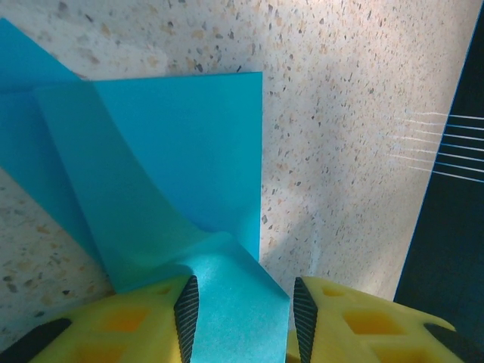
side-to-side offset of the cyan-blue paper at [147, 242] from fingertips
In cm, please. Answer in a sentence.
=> In the left-right direction, the cyan-blue paper at [147, 242] is displaced from the claw by 2.7 centimeters left.
